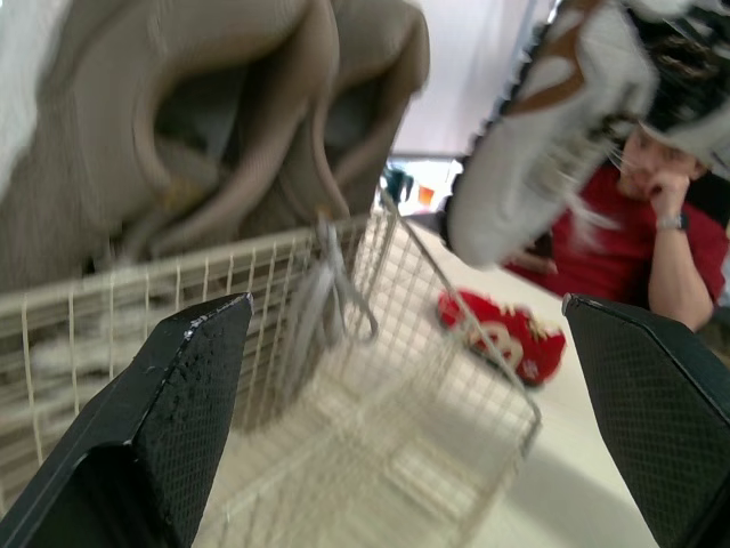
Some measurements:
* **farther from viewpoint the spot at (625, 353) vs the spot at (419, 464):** spot at (419, 464)
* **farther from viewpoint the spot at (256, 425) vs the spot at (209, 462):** spot at (256, 425)
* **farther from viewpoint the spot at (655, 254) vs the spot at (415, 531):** spot at (655, 254)
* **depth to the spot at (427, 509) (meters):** 0.314
